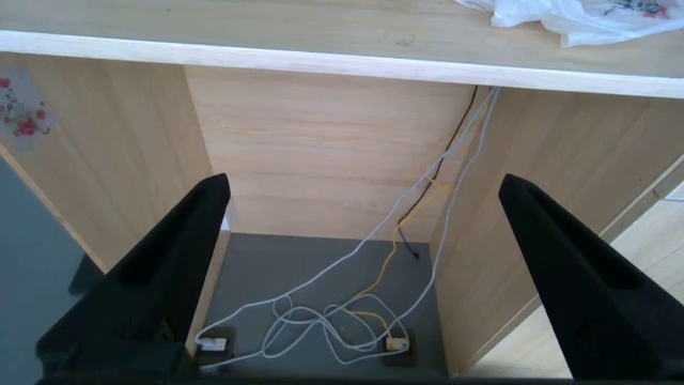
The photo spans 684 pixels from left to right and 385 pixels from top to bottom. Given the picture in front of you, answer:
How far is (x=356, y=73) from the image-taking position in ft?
0.90

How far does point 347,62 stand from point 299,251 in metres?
1.14

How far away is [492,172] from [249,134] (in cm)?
67.2

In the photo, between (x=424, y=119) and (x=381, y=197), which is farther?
(x=381, y=197)

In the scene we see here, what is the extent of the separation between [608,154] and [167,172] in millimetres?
874

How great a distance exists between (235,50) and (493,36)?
0.23m

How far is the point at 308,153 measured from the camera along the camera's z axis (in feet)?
3.56

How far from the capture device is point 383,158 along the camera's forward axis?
1091mm

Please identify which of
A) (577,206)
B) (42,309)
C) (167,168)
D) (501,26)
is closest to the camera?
(501,26)

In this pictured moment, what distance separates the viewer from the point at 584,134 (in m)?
0.59

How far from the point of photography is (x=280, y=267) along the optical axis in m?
1.31

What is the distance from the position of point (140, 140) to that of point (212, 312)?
0.69 meters

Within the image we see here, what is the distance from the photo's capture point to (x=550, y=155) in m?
0.68

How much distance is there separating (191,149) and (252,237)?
1.659 feet

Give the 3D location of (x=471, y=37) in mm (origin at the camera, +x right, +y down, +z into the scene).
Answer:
(116, -148, 325)

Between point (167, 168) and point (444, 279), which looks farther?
point (444, 279)

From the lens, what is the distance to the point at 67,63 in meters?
0.51

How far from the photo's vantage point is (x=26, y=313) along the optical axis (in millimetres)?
1178

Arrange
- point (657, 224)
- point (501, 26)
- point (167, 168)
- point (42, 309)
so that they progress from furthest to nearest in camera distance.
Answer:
point (42, 309), point (167, 168), point (657, 224), point (501, 26)

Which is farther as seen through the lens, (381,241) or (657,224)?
(381,241)

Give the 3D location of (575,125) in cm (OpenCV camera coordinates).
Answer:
(39.8, -12.8, 61.4)

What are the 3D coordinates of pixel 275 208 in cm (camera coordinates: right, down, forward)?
(-24.6, 2.8, 128.0)

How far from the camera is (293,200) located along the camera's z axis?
1246mm
